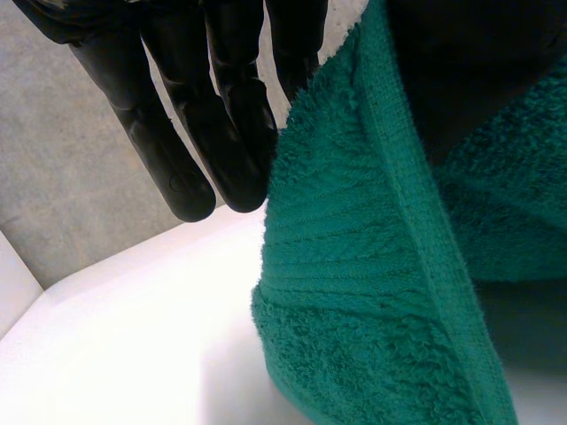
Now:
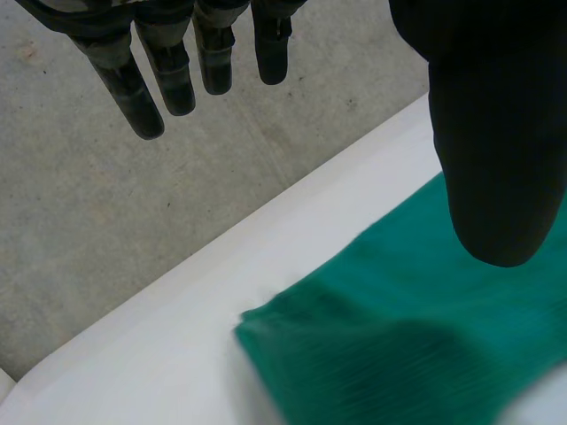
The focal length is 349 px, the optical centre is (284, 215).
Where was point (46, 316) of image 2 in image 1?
[75, 241]
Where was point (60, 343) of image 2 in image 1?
[83, 266]
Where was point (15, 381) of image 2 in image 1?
[43, 289]
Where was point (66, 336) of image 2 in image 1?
[89, 261]
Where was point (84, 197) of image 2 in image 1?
[122, 143]
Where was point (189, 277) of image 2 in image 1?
[201, 231]
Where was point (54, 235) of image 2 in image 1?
[91, 171]
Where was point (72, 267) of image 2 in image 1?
[102, 203]
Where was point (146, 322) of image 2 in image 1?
[158, 262]
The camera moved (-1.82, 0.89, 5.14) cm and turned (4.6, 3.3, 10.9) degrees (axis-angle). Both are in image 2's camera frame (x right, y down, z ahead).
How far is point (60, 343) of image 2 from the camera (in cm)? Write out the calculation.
Match in image 1: (83, 266)
Lens distortion: small
Corrected for the turn = (83, 266) rotated by (-4.6, -3.3, -10.9) degrees = (68, 339)
Shift in x = 68 - 60 = 8 px, too small to triangulate
Depth by eye ≈ 58.0 cm
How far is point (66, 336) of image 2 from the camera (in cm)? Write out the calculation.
Match in image 1: (89, 261)
Lens distortion: small
Corrected for the turn = (89, 261) rotated by (-4.6, -3.3, -10.9) degrees = (74, 332)
Shift in x = 74 - 66 = 8 px, too small to triangulate
Depth by eye ≈ 58.3 cm
